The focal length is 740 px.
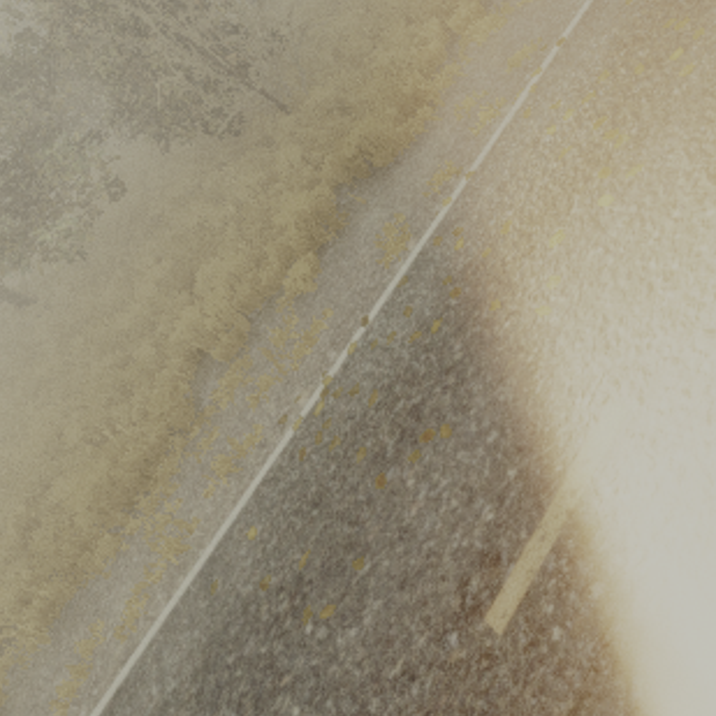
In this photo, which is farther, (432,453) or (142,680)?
(142,680)

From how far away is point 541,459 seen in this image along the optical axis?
15.8ft

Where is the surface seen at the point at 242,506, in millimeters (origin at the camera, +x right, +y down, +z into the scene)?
(-1019, 1347, 7637)

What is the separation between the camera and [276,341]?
933 centimetres

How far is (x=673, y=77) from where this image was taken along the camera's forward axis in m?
5.77

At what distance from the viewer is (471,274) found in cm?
662

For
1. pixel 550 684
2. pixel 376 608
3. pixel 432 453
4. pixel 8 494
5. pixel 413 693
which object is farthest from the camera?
pixel 8 494

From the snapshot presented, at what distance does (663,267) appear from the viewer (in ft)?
15.7

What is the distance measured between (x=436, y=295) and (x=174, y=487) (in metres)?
4.15

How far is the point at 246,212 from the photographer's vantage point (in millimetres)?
11897

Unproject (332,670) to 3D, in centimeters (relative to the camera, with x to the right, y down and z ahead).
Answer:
(-11, 202, 535)

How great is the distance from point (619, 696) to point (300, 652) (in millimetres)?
2632

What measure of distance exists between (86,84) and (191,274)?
33.9ft

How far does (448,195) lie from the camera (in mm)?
8157

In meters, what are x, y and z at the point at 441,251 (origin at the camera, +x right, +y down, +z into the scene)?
(0.86, -1.08, 7.31)

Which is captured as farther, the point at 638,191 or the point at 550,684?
the point at 638,191

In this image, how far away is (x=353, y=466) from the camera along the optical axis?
6.45 meters

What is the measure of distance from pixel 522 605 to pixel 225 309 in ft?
21.5

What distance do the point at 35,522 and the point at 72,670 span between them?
365 centimetres

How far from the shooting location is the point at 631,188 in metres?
5.46

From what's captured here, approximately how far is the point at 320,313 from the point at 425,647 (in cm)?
486

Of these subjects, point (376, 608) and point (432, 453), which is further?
point (432, 453)

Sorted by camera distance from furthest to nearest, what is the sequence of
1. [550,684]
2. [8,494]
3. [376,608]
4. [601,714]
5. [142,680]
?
[8,494] > [142,680] > [376,608] > [550,684] > [601,714]
